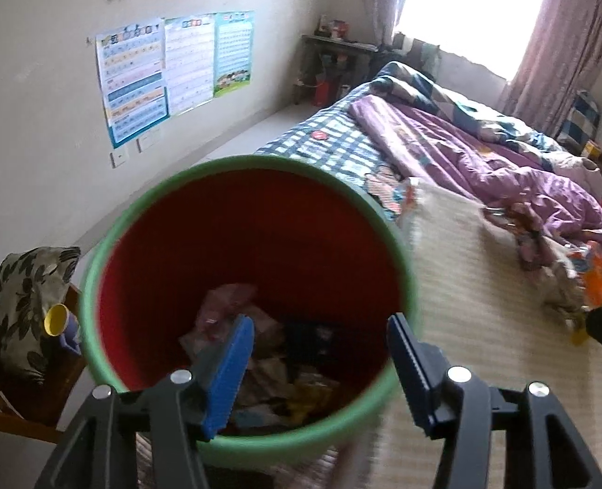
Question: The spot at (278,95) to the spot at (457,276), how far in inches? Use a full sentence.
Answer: The Euclidean distance from the spot at (278,95) to the spot at (457,276) measures 97.9 inches.

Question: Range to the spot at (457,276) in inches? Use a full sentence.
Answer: The spot at (457,276) has a depth from the camera of 10.5 inches.

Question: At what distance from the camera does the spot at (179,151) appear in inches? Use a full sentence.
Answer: The estimated depth of the spot at (179,151) from the camera is 62.3 inches.

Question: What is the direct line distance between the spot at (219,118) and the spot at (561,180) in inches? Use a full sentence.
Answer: Measured point to point, the spot at (219,118) and the spot at (561,180) are 81.2 inches apart.

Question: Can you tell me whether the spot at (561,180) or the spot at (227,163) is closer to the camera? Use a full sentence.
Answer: Looking at the spot at (561,180) and the spot at (227,163), the camera sits closer to the spot at (227,163).

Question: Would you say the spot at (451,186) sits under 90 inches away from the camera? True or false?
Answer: True

